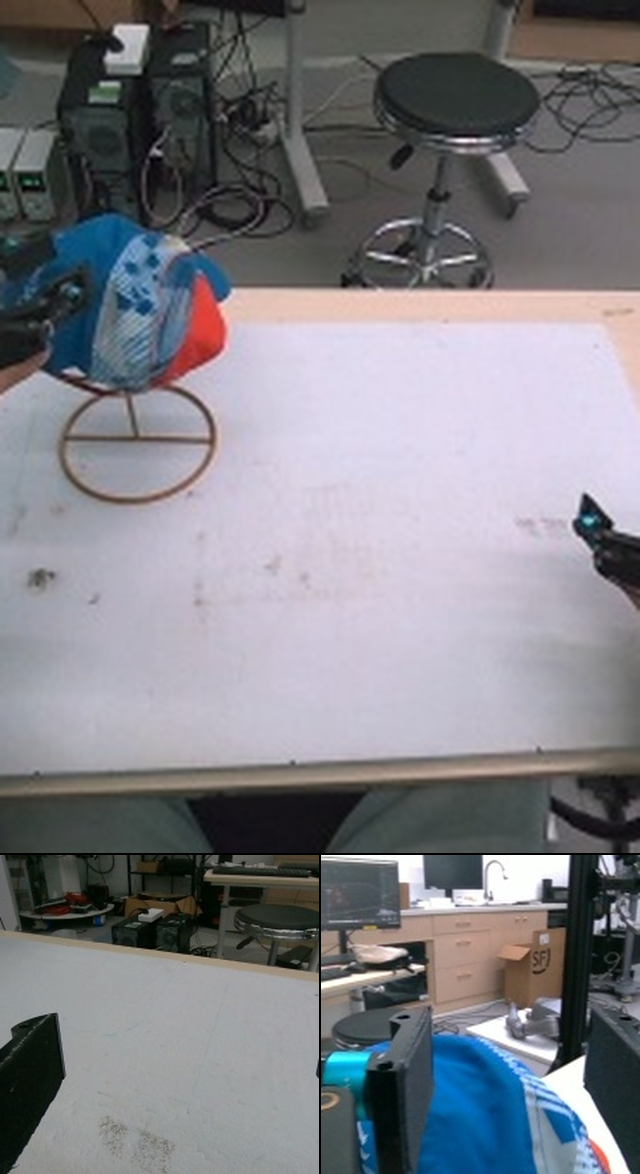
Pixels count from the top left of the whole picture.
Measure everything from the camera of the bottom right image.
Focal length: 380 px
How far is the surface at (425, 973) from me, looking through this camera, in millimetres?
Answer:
roughly 2942 millimetres
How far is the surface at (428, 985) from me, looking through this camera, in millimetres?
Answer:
roughly 2977 millimetres
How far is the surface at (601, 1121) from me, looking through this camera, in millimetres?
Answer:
roughly 552 millimetres
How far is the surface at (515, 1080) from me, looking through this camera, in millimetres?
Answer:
roughly 137 millimetres
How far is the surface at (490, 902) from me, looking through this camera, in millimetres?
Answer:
roughly 3616 millimetres
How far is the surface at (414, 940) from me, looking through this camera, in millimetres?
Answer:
roughly 2786 millimetres
